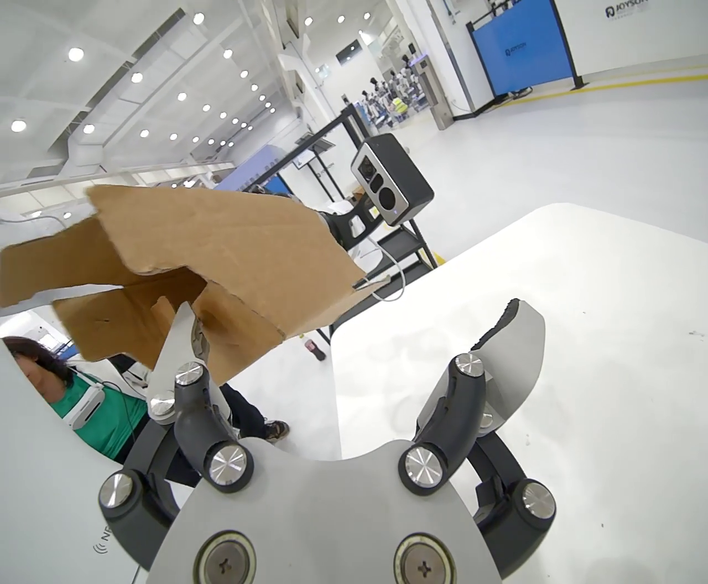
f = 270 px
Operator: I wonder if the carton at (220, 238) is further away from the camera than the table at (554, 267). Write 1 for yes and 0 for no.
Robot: 0
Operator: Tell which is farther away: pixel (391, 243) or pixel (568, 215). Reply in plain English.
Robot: Seen from the camera, of pixel (391, 243) and pixel (568, 215) the further one is pixel (391, 243).
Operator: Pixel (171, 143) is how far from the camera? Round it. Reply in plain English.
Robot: In this image, the depth of pixel (171, 143) is roughly 5.3 metres.
